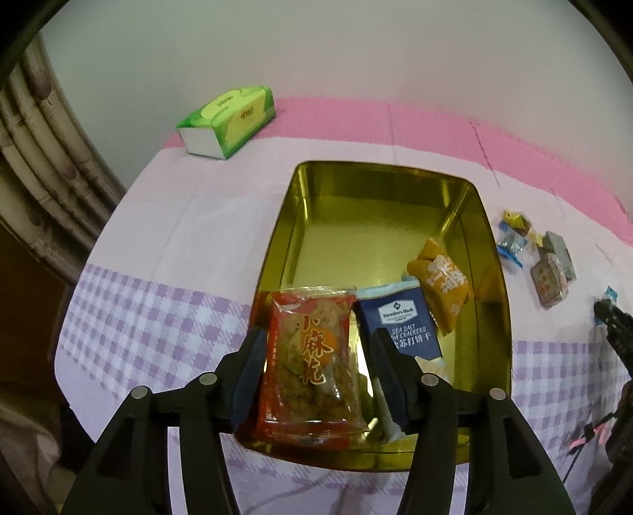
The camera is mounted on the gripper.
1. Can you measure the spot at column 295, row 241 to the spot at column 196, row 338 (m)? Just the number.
0.125
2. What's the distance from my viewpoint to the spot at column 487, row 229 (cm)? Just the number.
16.7
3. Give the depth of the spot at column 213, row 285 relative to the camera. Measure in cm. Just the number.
21.0
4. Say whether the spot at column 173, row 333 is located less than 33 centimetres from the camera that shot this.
yes
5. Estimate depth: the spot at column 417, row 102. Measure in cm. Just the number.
33.5
